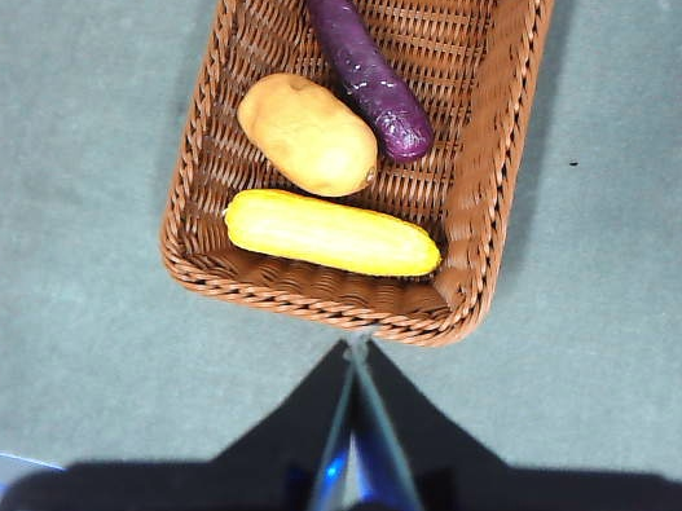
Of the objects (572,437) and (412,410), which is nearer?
(412,410)

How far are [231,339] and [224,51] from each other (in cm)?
18.5

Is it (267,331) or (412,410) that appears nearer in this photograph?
(412,410)

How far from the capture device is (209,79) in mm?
350

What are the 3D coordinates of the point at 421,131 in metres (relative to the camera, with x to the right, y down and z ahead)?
(0.047, -0.074, 0.341)

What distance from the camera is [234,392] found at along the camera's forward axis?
1.285 feet

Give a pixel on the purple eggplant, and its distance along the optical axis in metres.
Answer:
(364,58), 0.344 metres

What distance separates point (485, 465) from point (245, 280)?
0.27m

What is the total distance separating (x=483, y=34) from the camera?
0.39 metres

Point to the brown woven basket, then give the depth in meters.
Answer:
[515,124], 0.319 meters

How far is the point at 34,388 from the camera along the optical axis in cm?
41.1

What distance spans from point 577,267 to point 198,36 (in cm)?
30.6

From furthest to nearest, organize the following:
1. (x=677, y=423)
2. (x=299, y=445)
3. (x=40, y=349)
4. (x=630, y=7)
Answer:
(x=40, y=349)
(x=630, y=7)
(x=677, y=423)
(x=299, y=445)

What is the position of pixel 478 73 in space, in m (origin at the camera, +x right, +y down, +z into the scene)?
(0.090, -0.120, 0.379)

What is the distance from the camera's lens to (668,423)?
1.155ft

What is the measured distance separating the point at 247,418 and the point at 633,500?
35.5 cm

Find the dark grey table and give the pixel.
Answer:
(66,124)

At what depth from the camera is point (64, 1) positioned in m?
0.44

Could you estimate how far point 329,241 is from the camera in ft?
1.11

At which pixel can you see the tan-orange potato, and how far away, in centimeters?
(308, 132), 32.4 centimeters

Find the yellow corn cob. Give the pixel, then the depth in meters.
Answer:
(331,233), 0.340 meters

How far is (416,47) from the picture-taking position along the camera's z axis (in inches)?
15.24
